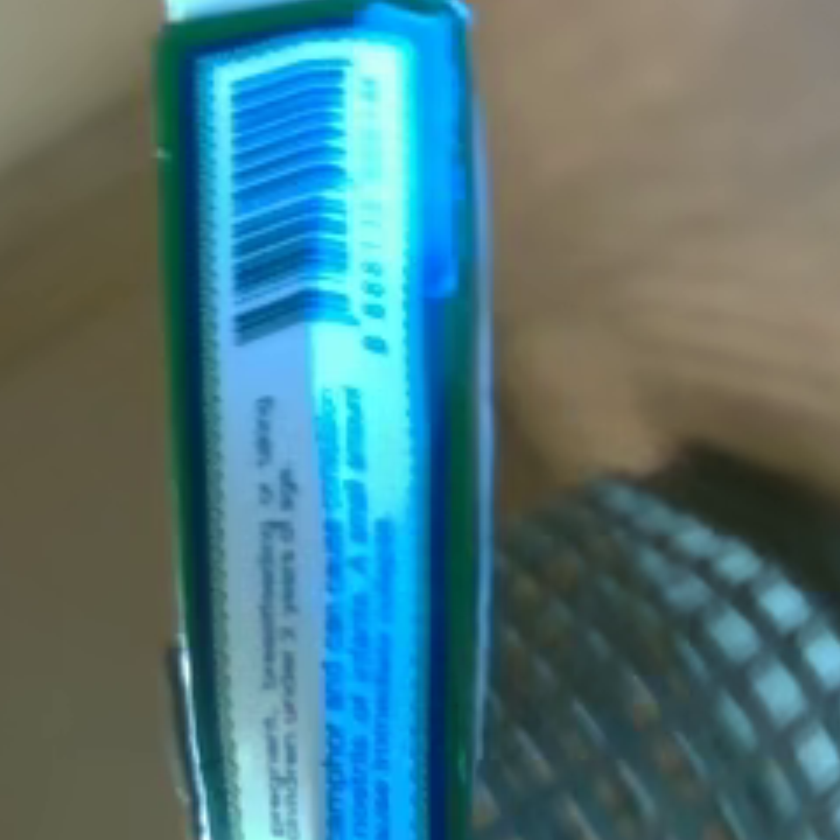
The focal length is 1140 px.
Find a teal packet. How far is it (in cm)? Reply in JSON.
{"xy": [320, 110], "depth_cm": 6.8}
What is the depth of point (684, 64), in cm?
37.0
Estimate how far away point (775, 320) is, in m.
0.41
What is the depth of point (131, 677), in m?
0.90
